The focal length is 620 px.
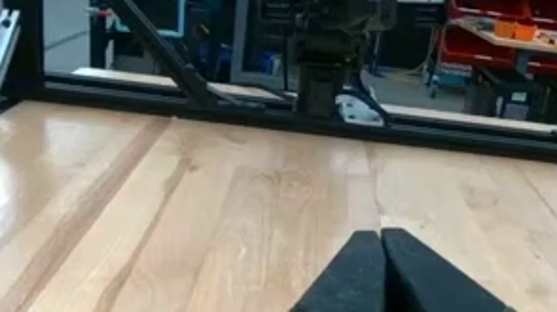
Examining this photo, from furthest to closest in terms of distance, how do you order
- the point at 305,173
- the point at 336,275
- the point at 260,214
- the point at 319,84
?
the point at 319,84
the point at 305,173
the point at 260,214
the point at 336,275

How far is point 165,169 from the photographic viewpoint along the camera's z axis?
0.603m

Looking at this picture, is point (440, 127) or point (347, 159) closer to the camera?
point (347, 159)

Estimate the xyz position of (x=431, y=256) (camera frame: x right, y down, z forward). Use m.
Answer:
(0.023, 0.015, 0.092)

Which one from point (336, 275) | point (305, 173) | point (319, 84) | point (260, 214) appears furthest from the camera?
point (319, 84)

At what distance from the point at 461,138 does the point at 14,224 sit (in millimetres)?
506

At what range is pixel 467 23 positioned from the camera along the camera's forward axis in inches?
122.98

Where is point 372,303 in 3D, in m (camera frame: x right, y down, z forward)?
(0.012, 0.018, 0.076)

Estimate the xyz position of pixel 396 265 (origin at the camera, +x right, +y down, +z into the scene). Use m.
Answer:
(0.017, 0.016, 0.088)

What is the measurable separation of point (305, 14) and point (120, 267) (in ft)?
1.008

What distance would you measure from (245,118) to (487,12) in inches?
125.12

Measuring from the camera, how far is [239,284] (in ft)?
1.410

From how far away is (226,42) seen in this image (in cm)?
321.4

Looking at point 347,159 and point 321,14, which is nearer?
point 321,14

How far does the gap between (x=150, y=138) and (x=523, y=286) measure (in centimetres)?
40.6

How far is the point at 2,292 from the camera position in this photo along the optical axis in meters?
0.398

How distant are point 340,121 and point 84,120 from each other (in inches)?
11.57

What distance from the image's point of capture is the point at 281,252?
0.476m

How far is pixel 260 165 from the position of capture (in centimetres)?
63.7

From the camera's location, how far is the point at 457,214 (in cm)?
57.4

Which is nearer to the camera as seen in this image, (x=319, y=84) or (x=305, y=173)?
(x=305, y=173)

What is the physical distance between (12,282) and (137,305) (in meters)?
0.084

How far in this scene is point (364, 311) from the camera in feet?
0.240
